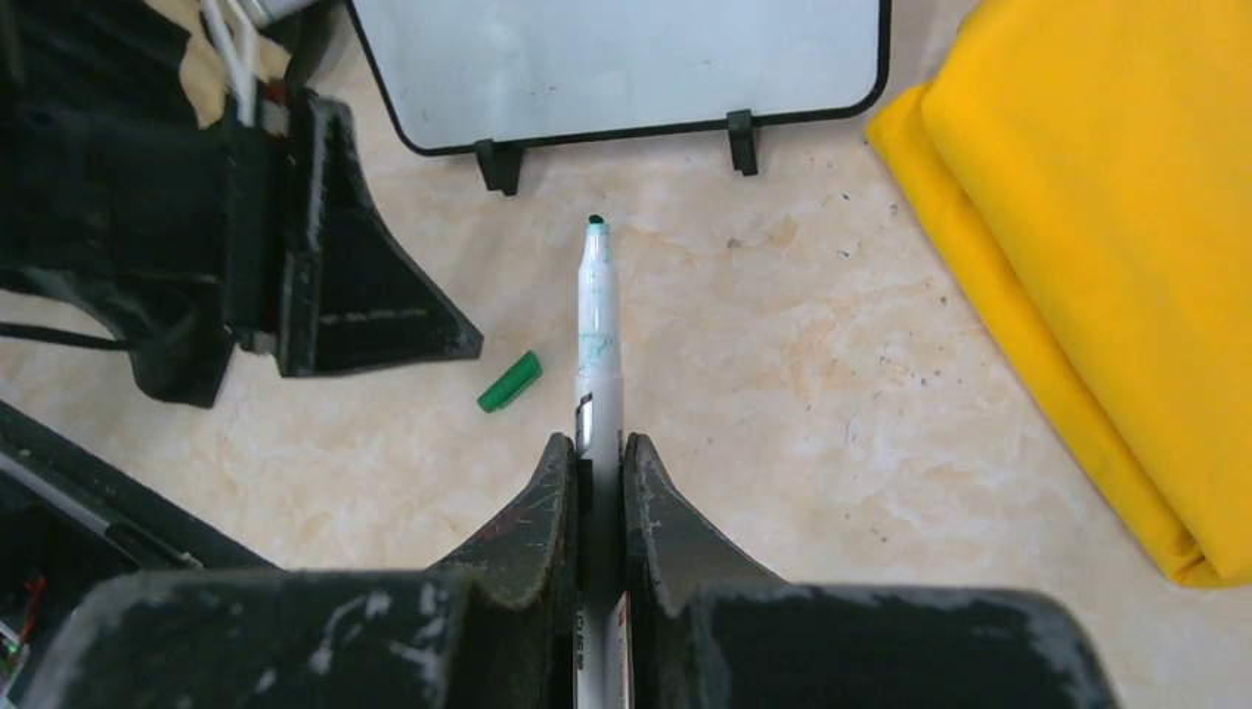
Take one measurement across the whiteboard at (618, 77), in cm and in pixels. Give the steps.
True size ≈ 29.5 cm
Endpoints: (377, 77), (885, 77)
Size in the image = 885 − 377 = 508 px
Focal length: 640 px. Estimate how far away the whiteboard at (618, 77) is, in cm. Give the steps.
Depth = focal length × true size / size in the image = 640 × 29.5 / 508 = 37.2 cm
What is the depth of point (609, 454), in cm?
12.2
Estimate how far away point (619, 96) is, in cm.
35.5
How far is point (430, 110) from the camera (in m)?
0.40
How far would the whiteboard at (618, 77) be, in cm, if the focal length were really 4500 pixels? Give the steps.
Depth = focal length × true size / size in the image = 4500 × 29.5 / 508 = 261.3 cm
